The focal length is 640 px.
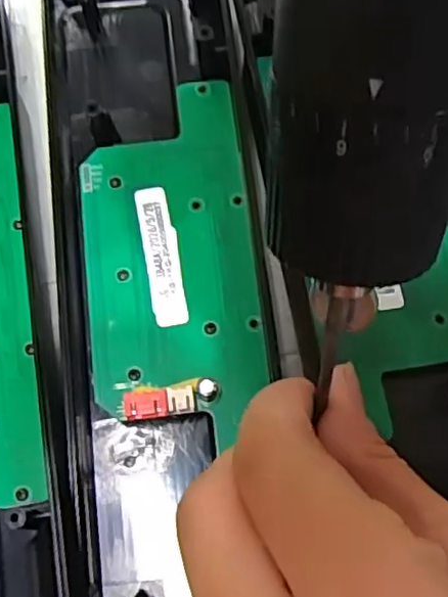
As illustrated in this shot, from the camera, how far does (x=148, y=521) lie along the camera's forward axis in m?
0.189

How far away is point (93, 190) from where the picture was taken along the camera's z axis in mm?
224

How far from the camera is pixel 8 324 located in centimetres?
20.5

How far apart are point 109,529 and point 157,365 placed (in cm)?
5.2

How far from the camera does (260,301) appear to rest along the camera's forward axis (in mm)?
206

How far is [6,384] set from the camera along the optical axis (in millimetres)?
199

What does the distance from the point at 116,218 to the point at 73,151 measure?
0.112 ft

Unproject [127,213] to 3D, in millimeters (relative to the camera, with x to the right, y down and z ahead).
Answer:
(-32, -27, 220)

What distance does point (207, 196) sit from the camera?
221 millimetres

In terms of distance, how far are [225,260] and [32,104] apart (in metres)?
0.100

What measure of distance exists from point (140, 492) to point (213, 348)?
50 mm

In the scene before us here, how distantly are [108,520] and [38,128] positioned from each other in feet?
0.474

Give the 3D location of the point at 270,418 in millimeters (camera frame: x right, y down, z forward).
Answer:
(9, 25, 126)

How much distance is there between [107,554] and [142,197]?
0.116 meters

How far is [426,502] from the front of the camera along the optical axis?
5.07 inches

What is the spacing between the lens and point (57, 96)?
0.818 feet

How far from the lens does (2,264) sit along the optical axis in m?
0.213

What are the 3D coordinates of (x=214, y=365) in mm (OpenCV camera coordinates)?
(-3, 22, 199)
